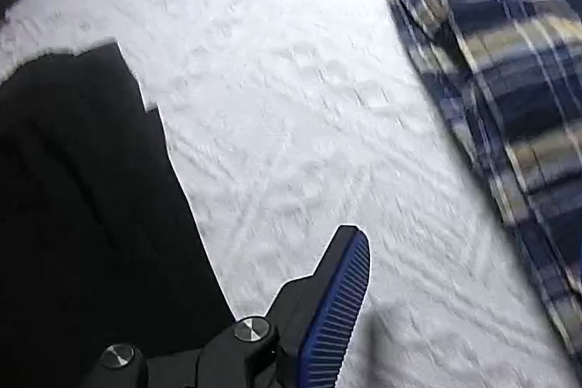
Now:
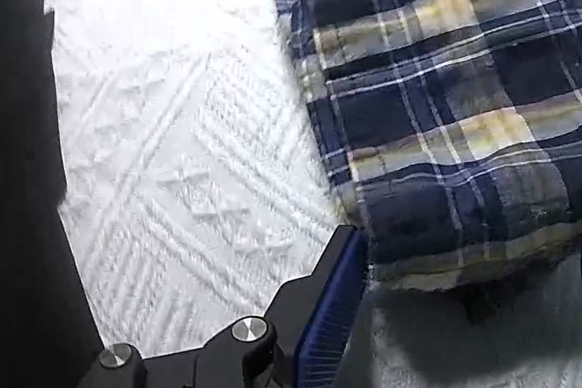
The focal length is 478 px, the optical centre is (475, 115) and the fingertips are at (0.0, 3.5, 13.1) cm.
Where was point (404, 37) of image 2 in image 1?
out of view
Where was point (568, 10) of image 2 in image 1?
out of view
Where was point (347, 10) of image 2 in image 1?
[536, 124]
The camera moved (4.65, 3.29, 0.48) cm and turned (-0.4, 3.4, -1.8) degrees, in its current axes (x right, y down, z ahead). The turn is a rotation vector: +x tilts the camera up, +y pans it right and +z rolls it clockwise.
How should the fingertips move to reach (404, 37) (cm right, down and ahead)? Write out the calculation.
Same point in image 1: out of view, so can't triangulate
Depth by eye ≈ 13.6 cm
Right of the camera = (x - centre x) * depth / focal length = (404 - 475) * 13.6 / 478 = -2.0 cm
Down from the camera = (y - centre y) * depth / focal length = (37 - 115) * 13.6 / 478 = -2.2 cm
From the fingertips = (right, down, depth) - fingertips = (-2.0, -2.2, 13.6) - (0.0, 3.5, 13.1) = (-2.0, -5.7, 0.5) cm
Is that point where the fingertips would close? no
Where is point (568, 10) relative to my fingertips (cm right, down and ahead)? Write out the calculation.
Same point in image 1: out of view, so can't triangulate
Depth by eye ≈ 14.2 cm
Right of the camera = (x - centre x) * depth / focal length = (568 - 475) * 14.2 / 478 = 2.8 cm
Down from the camera = (y - centre y) * depth / focal length = (10 - 115) * 14.2 / 478 = -3.1 cm
From the fingertips = (right, down, depth) - fingertips = (2.8, -3.1, 14.2) - (0.0, 3.5, 13.1) = (2.8, -6.6, 1.1) cm
Is that point where the fingertips would close? no
